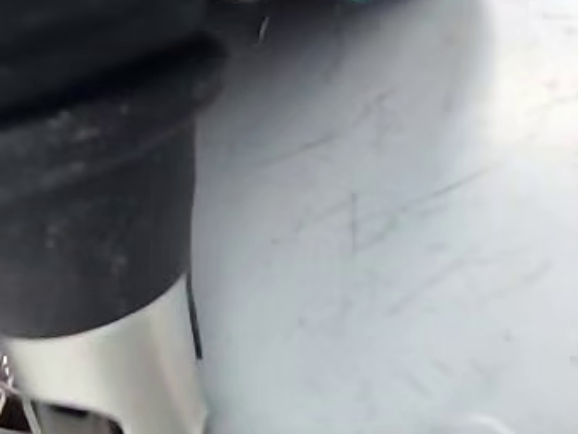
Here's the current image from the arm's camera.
Find the distance between the surface at (309, 329) and the camera.
Answer: 3.3 in
Tell me which of the surface at (134, 372) and the pale grey cup seen at (460, 268) sits nearer to the lens.
Answer: the surface at (134, 372)
Quick one: depth of the surface at (541, 433)?
Answer: 3.2 in
Which is farther away in this picture, the surface at (490, 287) or the surface at (124, 389)?
Answer: the surface at (490, 287)
Please tell me the depth of the surface at (204, 270) as seen from the camera.
Answer: 3.4 in
Depth estimate for the surface at (251, 77), please.
Answer: 3.9 in
